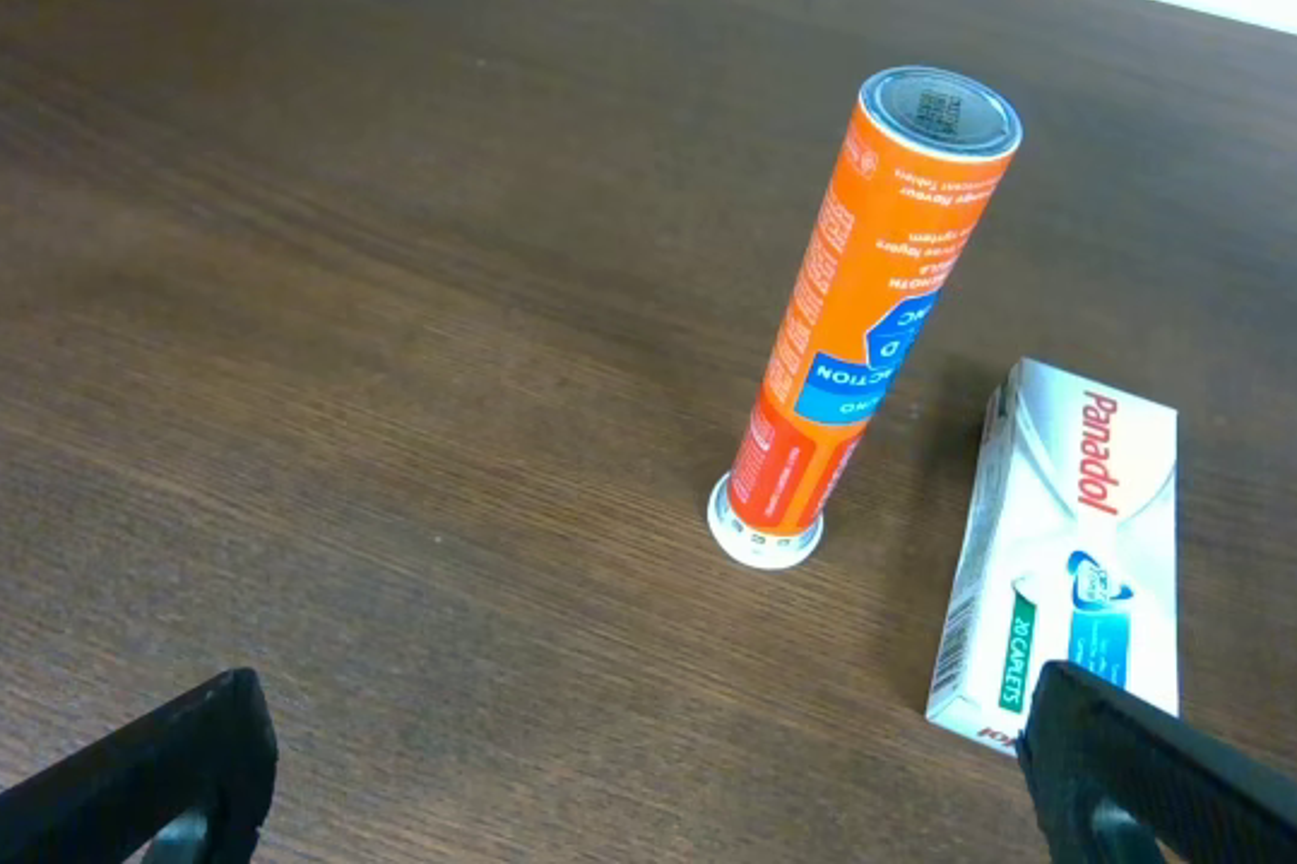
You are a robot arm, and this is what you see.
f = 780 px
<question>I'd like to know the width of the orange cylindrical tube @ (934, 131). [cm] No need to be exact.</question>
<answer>3</answer>
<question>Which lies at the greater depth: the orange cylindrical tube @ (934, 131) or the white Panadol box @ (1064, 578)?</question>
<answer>white Panadol box</answer>
